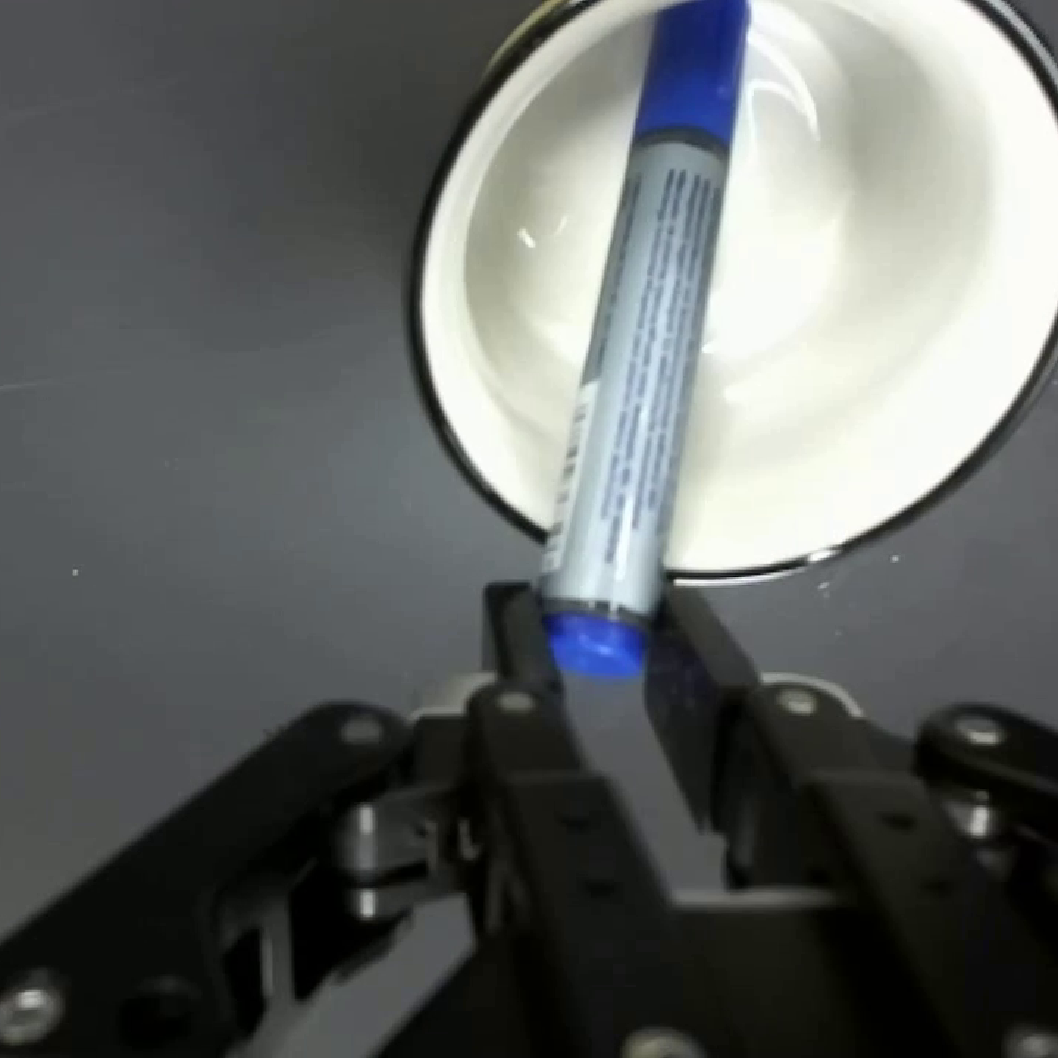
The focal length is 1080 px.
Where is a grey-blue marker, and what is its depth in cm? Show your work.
Location: (642, 354)
Opposite edges: (592, 325), (699, 343)
Apparent size = sqrt((699 - 592)**2 + (343 - 325)**2) = 109 px
True size ~ 1.6 cm
Distance from the camera = focal length * true size / apparent size = 1080 * 1.6 / 109 = 15.9 cm
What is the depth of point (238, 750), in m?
0.318
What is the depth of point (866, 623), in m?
0.283
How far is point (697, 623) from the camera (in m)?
0.152
